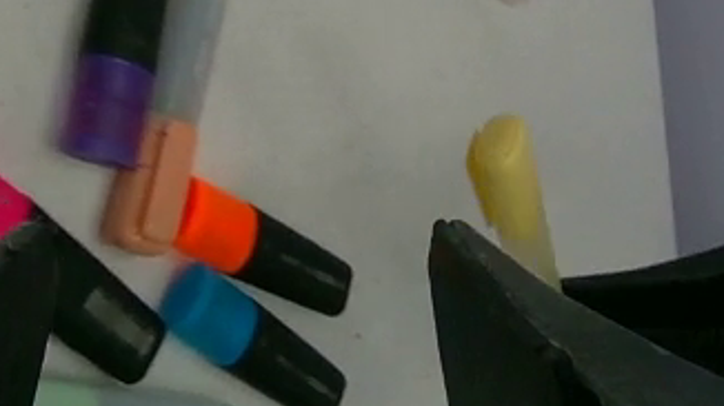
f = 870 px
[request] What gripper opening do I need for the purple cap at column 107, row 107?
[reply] Approximately 0.024 m
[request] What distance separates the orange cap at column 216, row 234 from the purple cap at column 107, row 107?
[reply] Approximately 0.064 m
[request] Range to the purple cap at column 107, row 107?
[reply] Approximately 0.271 m
